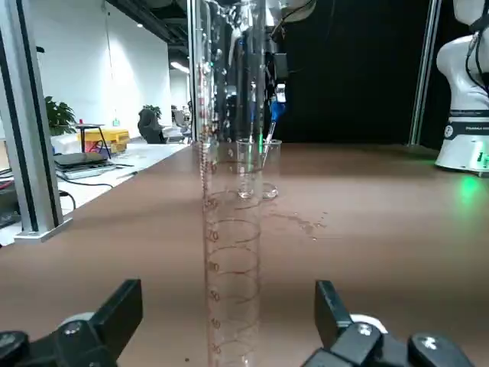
Q1. What three-part shift, in the hand's frame, reaches the tube located at (232, 229)? A rough figure will do.
A1. right: 0 cm, up: 3 cm, back: 1 cm

